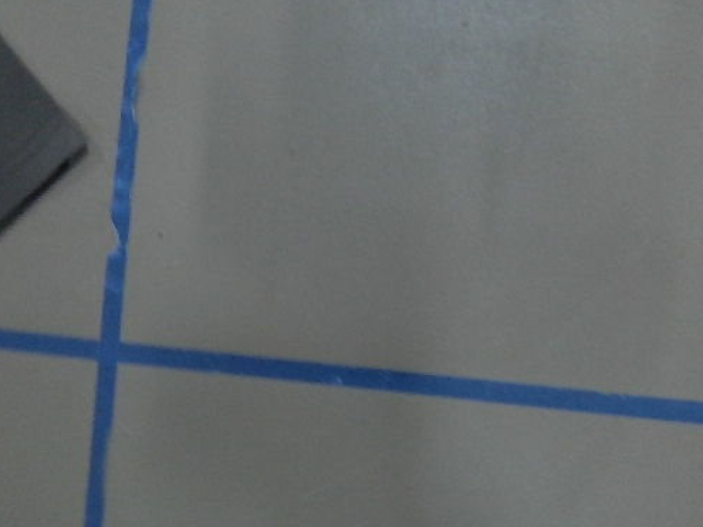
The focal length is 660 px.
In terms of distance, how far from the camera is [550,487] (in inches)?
11.79

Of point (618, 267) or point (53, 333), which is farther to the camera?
point (53, 333)

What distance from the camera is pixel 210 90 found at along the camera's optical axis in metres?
0.32

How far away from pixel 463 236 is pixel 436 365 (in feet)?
0.20

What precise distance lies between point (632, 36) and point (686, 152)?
59 mm

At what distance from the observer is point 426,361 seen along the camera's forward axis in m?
0.30

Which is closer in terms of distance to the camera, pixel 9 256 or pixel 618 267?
pixel 618 267

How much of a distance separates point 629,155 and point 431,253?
0.10m

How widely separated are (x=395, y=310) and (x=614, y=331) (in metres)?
0.10

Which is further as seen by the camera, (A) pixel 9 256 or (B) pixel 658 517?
(A) pixel 9 256

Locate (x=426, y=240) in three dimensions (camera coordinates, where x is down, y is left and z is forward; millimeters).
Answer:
(-11, -35, 307)

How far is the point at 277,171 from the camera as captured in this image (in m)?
0.31

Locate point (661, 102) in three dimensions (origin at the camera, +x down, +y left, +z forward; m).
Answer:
(-0.073, -0.141, 0.301)

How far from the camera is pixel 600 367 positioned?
299 mm

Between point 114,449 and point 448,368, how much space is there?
16.5 centimetres

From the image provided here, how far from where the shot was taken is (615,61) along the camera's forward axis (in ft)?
0.99

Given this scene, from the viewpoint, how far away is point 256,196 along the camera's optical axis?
12.35 inches

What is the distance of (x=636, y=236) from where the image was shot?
30.0 cm

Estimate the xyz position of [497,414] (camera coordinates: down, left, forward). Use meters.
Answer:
(0.070, -0.068, 0.302)

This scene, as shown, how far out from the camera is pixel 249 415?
1.020ft

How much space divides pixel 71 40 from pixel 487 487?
0.29 m
